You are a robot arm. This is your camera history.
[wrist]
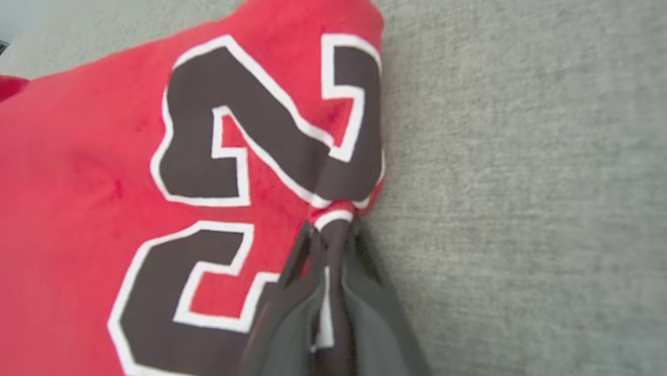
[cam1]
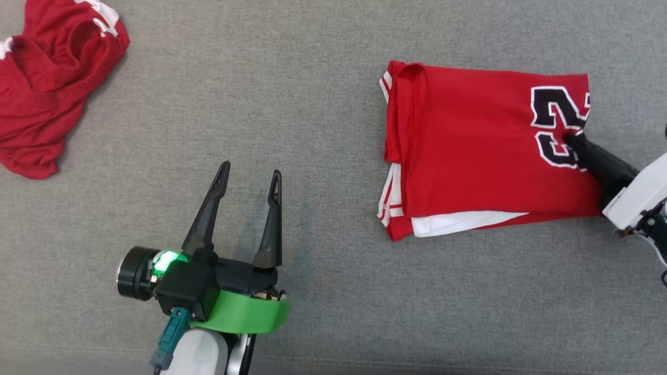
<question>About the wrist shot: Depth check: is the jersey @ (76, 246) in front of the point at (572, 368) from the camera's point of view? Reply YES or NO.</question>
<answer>NO</answer>
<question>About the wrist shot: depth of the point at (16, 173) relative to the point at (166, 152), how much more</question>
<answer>0.036 metres</answer>
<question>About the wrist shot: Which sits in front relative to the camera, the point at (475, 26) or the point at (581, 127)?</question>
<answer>The point at (581, 127)</answer>
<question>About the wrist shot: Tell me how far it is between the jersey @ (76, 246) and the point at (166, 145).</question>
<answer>0.053 metres</answer>
